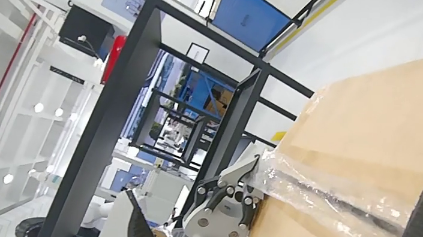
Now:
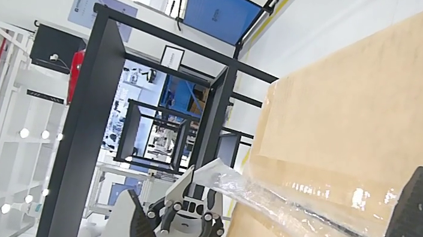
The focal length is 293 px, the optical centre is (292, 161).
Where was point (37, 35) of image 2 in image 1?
[69, 14]
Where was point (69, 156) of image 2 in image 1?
[95, 135]
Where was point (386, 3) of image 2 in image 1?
[416, 31]
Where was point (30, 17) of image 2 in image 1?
out of view
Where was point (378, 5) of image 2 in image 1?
[408, 32]
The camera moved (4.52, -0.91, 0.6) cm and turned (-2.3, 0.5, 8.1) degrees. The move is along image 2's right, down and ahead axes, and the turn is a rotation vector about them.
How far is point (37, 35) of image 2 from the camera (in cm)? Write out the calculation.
Same point in image 1: (69, 14)
Lens distortion: too large to triangulate
Depth by eye ≈ 306.8 cm
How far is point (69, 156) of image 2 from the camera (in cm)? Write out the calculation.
Same point in image 1: (95, 135)
Lens distortion: too large to triangulate
Depth by eye ≈ 71.8 cm
